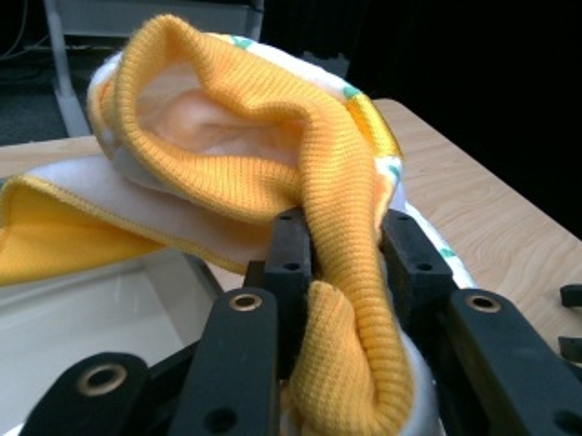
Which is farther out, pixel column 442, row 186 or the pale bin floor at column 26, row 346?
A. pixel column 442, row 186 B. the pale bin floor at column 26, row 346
A.
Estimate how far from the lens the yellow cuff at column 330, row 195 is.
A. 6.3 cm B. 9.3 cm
B.
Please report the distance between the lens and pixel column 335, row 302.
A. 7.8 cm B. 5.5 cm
A.
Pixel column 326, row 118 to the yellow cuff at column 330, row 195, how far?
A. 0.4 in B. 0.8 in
B.
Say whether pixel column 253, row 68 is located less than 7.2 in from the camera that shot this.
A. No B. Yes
B.
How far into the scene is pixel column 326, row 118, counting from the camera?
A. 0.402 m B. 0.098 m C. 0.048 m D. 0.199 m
B.
